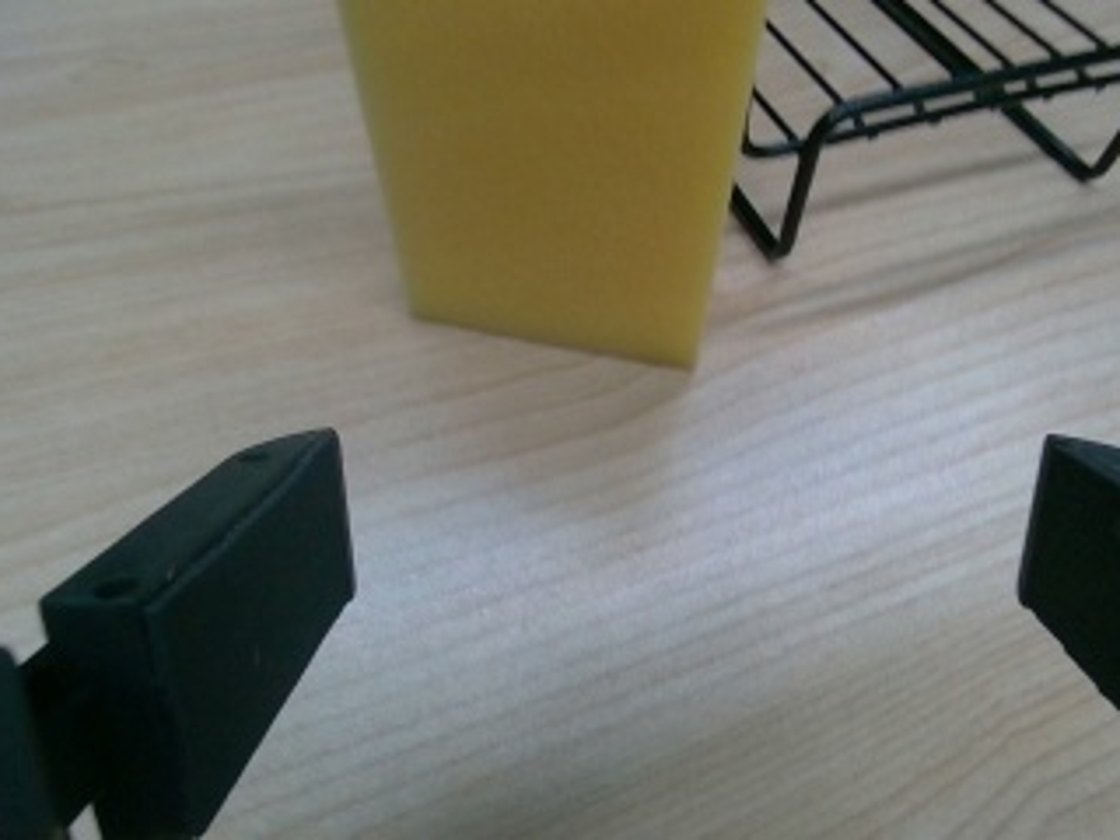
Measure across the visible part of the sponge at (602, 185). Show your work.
Physical size ≈ 6.7 cm
Endpoints: (383, 185), (729, 185)
Apparent size = 729 − 383 = 346 px
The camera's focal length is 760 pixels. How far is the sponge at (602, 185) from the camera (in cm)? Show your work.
Distance = focal length × physical size / apparent size = 760 × 6.7 / 346 = 14.7 cm
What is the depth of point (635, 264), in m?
0.15
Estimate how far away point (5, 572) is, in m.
0.14
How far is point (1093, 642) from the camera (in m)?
0.08
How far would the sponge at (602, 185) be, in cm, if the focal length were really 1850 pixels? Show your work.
Distance = focal length × physical size / apparent size = 1850 × 6.7 / 346 = 35.8 cm
